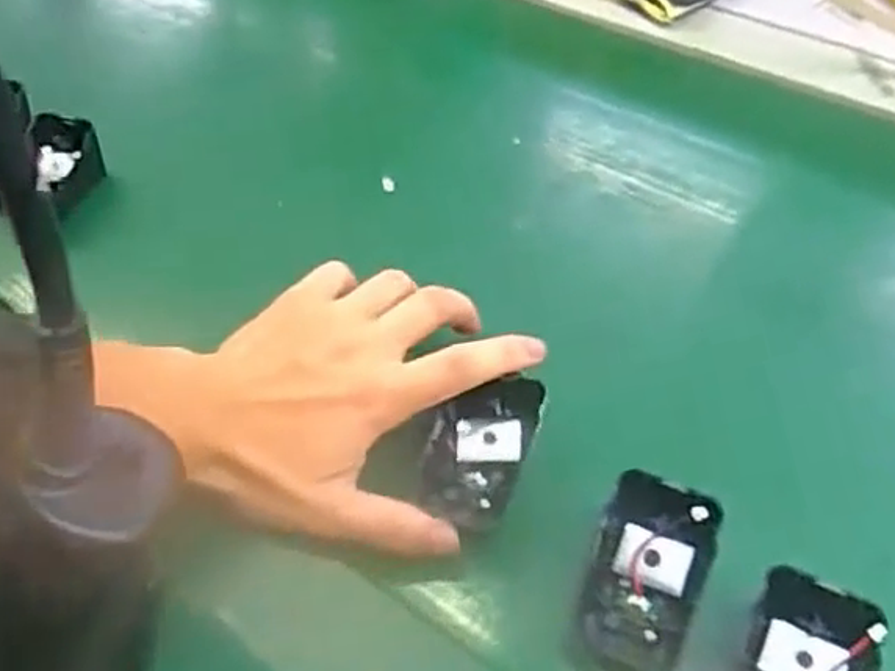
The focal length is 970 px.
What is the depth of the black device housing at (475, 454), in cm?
42.5
